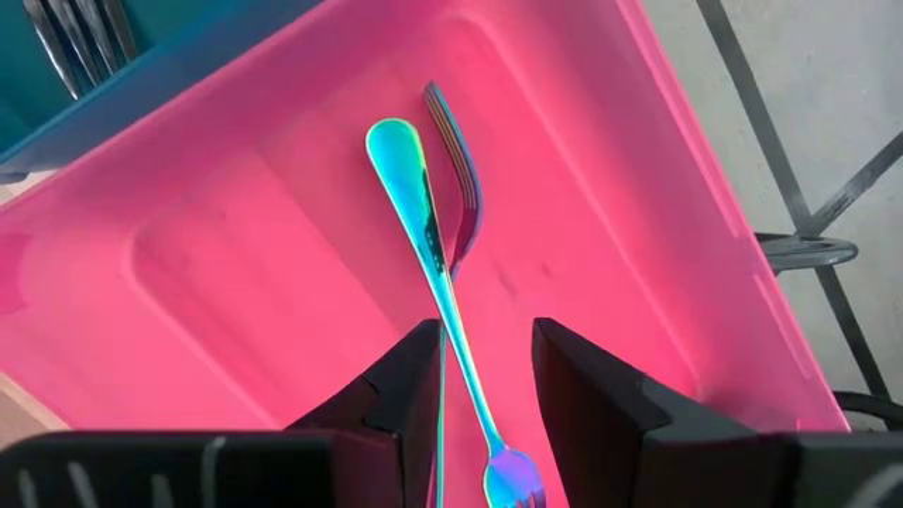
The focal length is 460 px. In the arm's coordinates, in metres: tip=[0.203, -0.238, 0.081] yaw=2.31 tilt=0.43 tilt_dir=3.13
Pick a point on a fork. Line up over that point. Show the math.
Fork: pixel (512, 481)
Where the gripper would land: (412, 291)
Offset right in the image ≈ 0.043 m
Offset up in the image ≈ -0.084 m
Image right, in the arm's axes = (cos(yaw), sin(yaw)) = (cos(2.31), sin(2.31)) = (-0.674, 0.739)
Image up, in the arm's axes = (-sin(yaw), cos(yaw)) = (-0.739, -0.674)
Move = offset right × image right + offset up × image up = 0.043 × (-0.674, 0.739) + (-0.084) × (-0.739, -0.674) = (0.033, 0.088) m
New position = tip + move = (0.203, -0.238) + (0.033, 0.088) = (0.236, -0.150) m
Distance to move = √(0.033² + 0.088²) = 0.094 m
Lined up to begin with (within 0.02 m)? 0.094 ≥ 0.02, so no
